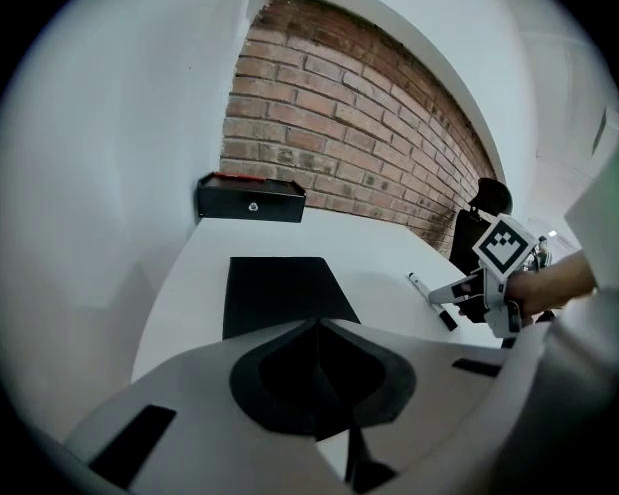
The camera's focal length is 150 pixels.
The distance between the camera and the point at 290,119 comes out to 13 inches.
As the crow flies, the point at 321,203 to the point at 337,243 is 9 inches.
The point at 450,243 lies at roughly 40 inches from the camera.
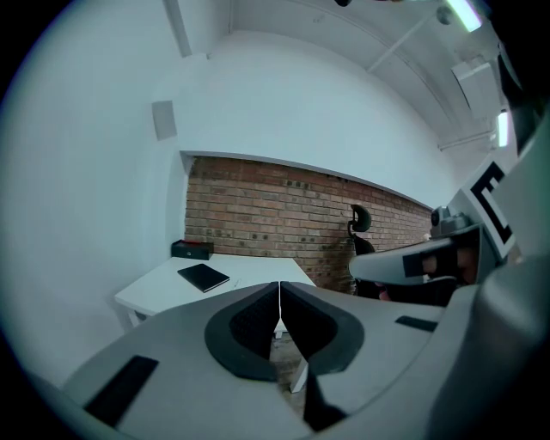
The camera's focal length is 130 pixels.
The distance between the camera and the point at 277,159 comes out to 30 inches.
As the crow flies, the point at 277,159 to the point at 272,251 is 25 inches.
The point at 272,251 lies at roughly 36 inches from the camera.
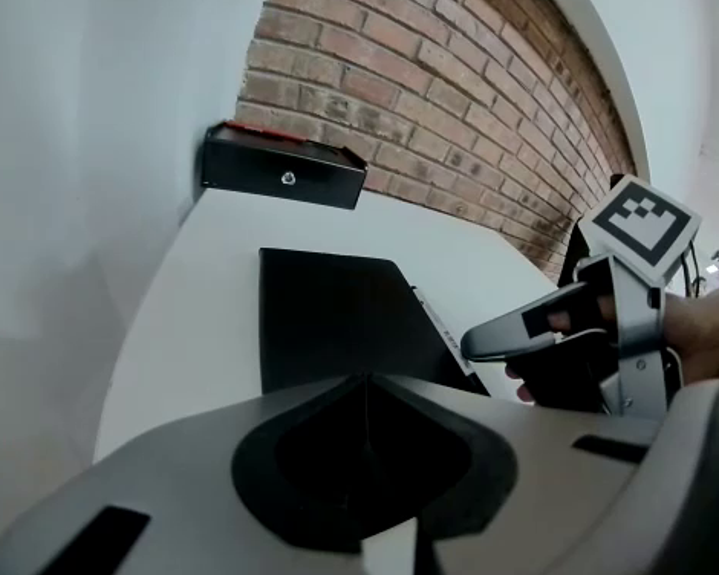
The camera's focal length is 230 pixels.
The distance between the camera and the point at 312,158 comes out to 12 inches.
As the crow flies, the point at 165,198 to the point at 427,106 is 20 inches.
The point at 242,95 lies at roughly 12 inches from the camera.
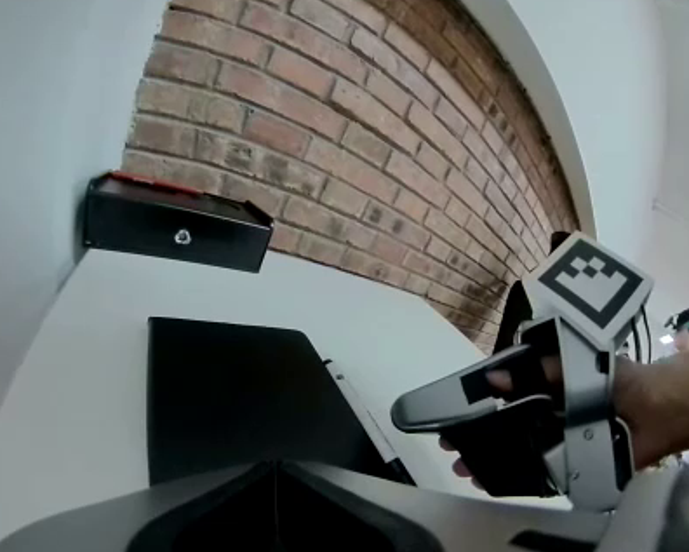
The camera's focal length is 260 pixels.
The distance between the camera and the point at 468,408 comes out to 6 inches.
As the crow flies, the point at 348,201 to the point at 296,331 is 15 inches.
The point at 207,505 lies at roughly 2 inches from the camera.
